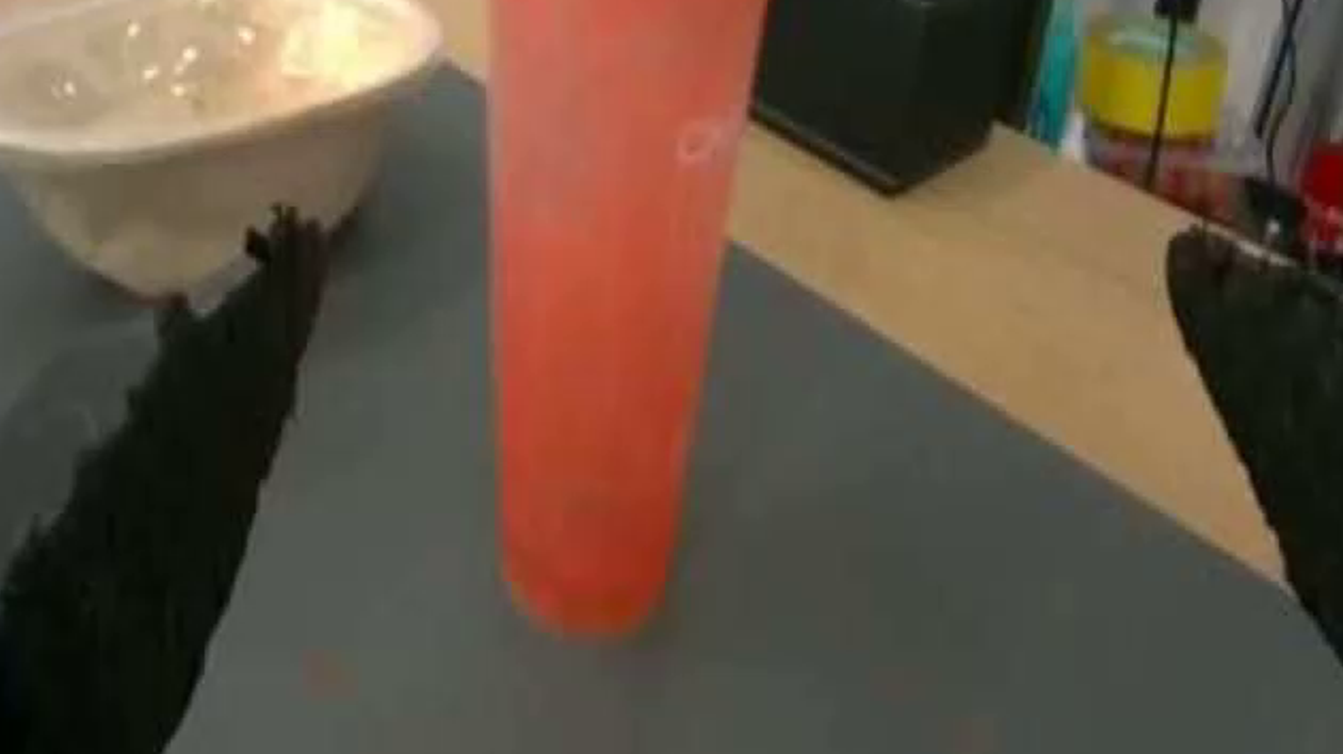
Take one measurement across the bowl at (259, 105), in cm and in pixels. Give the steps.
Physical size ≈ 17.3 cm
Edge pixels: (11, 178), (439, 53)
Apparent size = √((439 − 11)² + (178 − 53)²) = 446 px
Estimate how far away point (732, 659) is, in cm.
35.3
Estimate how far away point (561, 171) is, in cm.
25.9
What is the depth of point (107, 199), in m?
0.378
